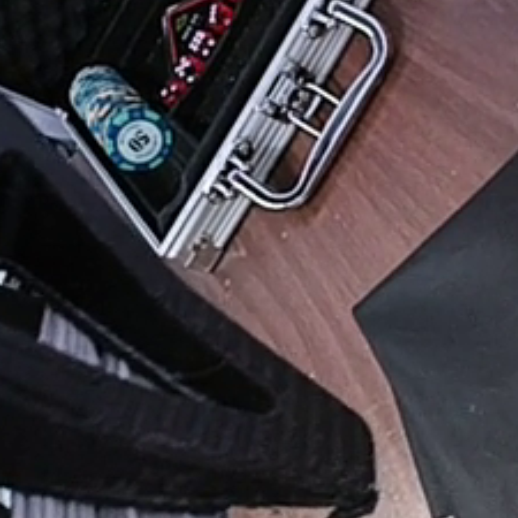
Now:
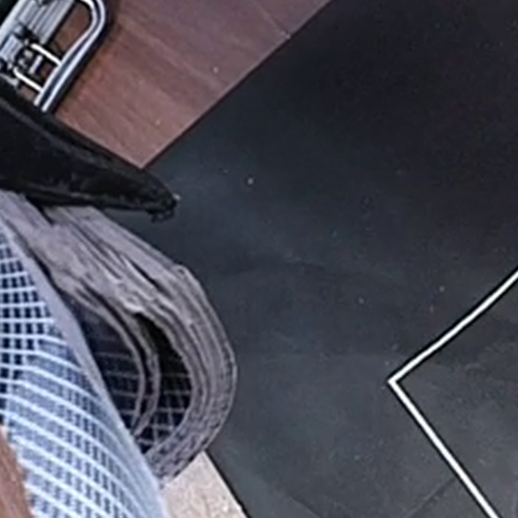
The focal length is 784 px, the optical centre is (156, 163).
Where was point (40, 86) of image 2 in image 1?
[318, 131]
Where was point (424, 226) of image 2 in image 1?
out of view
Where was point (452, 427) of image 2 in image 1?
out of view
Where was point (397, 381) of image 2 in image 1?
out of view
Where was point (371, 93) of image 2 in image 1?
out of view
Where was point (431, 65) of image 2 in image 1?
out of view
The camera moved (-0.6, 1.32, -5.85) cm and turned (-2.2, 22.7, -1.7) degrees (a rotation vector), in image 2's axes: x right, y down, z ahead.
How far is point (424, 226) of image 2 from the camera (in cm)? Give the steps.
In image 1: out of view, so can't triangulate
Depth ≈ 28.4 cm
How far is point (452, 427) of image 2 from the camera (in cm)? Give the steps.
In image 1: out of view, so can't triangulate
Depth ≈ 25.1 cm
